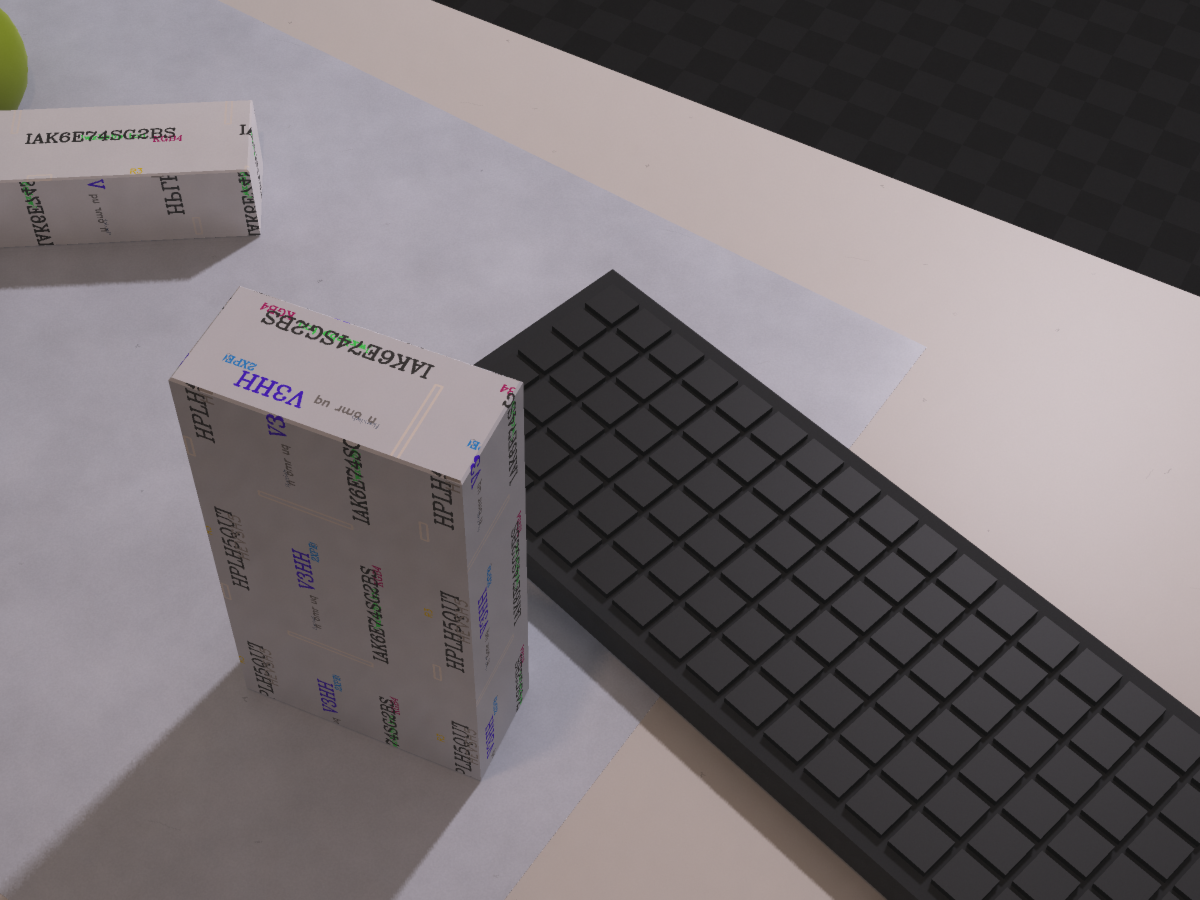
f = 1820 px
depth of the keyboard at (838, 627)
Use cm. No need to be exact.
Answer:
It's roughly 66 centimeters from the lens.
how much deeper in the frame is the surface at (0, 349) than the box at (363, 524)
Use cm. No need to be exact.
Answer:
by 22 centimeters
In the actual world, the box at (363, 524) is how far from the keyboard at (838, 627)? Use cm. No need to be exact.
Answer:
Somewhere around 20 centimeters.
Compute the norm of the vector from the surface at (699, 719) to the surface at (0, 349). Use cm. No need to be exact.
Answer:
Best guess: 34 centimeters.
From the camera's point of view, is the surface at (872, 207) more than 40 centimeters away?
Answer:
Yes.
